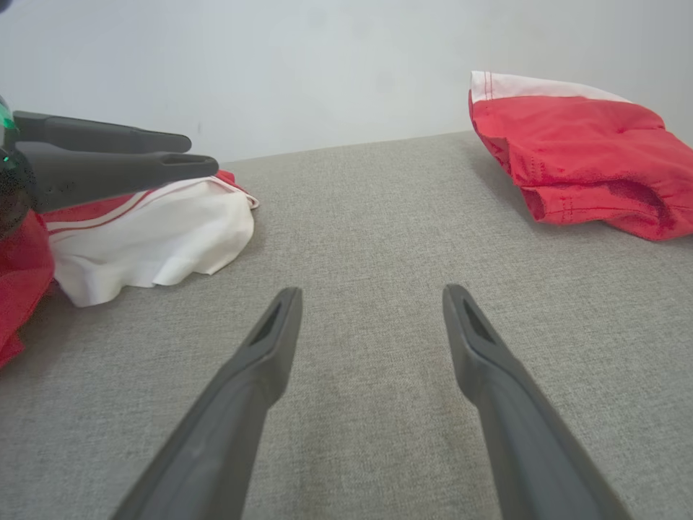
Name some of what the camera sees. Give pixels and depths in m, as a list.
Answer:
- pale wall [354, 64]: 0.467 m
- white cloth [152, 239]: 0.203 m

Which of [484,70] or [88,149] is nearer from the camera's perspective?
[88,149]

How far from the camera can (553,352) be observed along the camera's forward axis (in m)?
0.149

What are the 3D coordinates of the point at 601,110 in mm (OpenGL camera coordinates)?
(191, 113, -245)

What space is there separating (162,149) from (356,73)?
1.097 feet

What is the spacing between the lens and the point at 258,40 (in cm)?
44.9

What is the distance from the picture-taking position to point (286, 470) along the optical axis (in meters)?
0.132

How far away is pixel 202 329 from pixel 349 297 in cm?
7.4

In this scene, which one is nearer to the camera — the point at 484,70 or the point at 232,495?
the point at 232,495

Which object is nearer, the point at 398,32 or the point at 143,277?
the point at 143,277

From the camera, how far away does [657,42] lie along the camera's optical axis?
445 millimetres

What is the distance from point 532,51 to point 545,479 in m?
0.562

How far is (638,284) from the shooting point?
170mm

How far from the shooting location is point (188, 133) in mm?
516

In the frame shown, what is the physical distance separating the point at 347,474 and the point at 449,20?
51.0 cm

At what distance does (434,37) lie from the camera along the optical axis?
0.448 m

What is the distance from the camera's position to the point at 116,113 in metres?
0.496

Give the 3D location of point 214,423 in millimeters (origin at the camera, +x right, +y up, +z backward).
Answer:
(-24, -30, -67)
